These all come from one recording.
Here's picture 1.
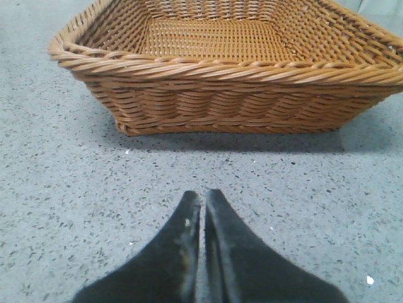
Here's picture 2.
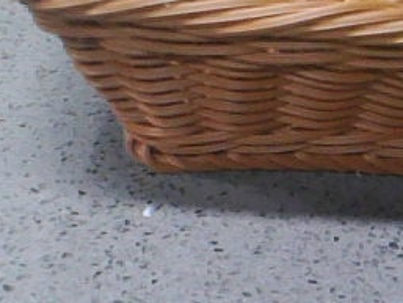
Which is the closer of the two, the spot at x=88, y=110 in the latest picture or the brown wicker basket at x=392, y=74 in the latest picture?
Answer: the brown wicker basket at x=392, y=74 in the latest picture
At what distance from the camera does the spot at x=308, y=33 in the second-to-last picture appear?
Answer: 33.8cm
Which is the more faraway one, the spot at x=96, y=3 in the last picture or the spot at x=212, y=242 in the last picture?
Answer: the spot at x=212, y=242 in the last picture
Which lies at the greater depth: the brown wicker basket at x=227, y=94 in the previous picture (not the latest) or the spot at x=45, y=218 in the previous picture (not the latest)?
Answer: the brown wicker basket at x=227, y=94 in the previous picture (not the latest)
